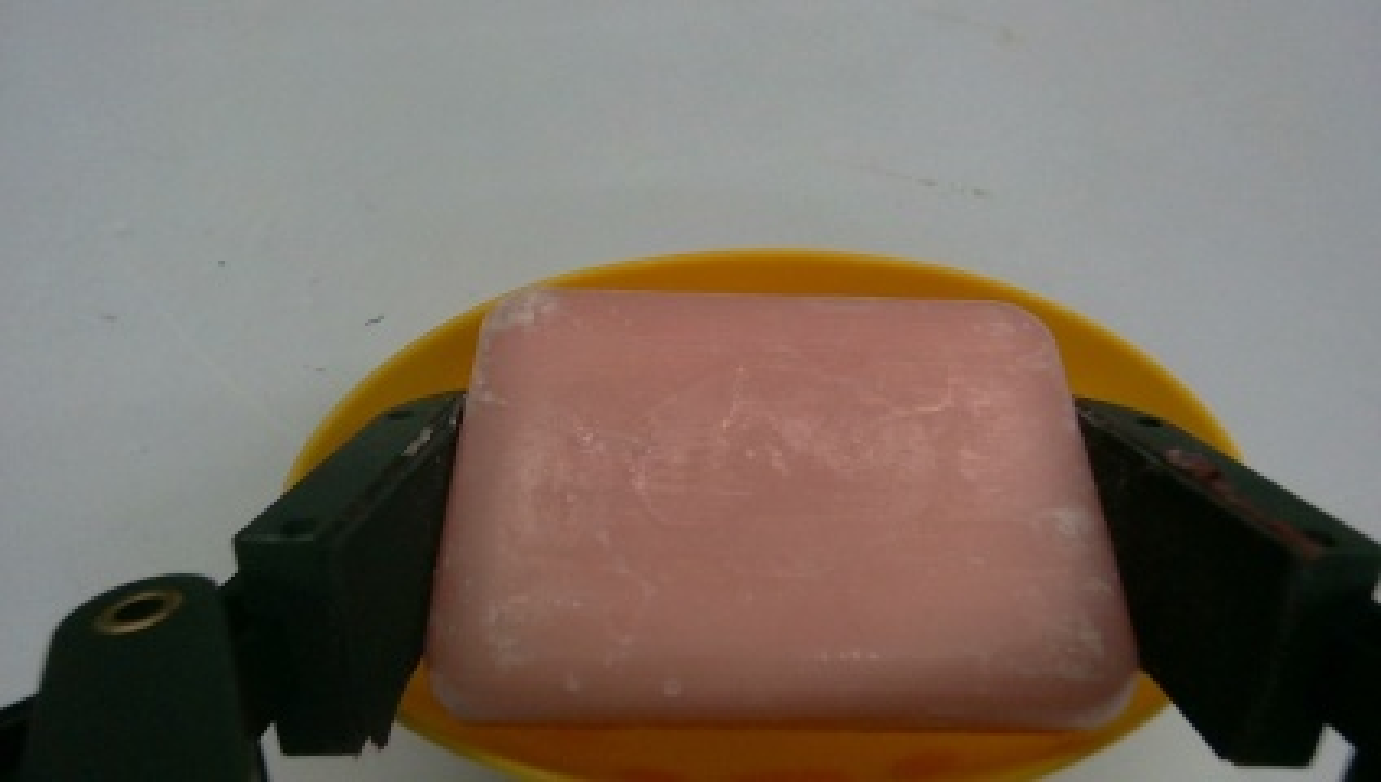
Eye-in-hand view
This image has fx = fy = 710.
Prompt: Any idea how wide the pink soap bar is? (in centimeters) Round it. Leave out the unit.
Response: 5

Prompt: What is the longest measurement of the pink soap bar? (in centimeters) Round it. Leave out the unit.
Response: 7

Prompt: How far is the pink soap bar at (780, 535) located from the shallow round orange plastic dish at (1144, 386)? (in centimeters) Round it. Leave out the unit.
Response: 6

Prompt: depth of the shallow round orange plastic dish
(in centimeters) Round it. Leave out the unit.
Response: 9

